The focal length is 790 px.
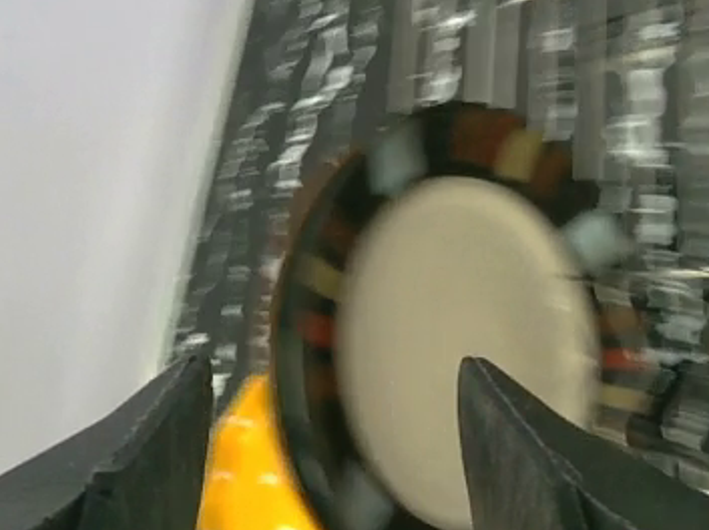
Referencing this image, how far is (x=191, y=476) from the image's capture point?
0.130 m

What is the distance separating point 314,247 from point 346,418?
67mm

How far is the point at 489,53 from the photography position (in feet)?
1.805

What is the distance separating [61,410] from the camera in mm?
721

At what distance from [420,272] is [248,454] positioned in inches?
10.23

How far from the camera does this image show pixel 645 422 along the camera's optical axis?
41.9cm

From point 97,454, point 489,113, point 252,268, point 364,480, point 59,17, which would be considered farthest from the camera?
point 59,17

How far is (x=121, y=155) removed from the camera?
75.3 cm

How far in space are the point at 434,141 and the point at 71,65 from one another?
0.493 meters

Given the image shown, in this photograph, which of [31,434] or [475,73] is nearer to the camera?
[475,73]

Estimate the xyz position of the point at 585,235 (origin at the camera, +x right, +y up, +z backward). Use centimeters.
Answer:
(11.4, 1.4, -38.9)

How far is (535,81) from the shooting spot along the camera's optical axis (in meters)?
0.519

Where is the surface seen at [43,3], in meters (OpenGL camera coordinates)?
(-0.273, 0.230, -0.684)

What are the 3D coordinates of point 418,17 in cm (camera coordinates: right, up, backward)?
(4.9, 18.9, -60.3)

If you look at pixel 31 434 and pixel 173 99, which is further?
pixel 173 99

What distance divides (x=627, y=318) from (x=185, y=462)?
1.125 feet

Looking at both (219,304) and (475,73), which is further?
(219,304)

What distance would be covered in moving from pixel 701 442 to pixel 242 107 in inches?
18.99

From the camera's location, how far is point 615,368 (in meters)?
0.395

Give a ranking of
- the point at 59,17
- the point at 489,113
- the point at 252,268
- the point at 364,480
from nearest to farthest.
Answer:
the point at 364,480
the point at 489,113
the point at 252,268
the point at 59,17

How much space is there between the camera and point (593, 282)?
0.391 meters

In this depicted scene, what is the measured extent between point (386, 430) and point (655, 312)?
0.196 m

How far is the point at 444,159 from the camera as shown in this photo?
0.337 meters
